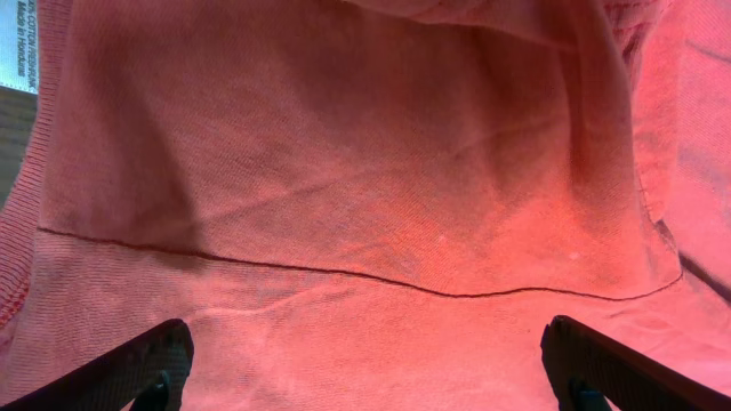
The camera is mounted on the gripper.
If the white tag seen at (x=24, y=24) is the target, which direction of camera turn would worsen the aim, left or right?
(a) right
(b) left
a
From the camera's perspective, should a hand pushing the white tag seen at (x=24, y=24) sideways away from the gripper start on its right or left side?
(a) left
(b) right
b
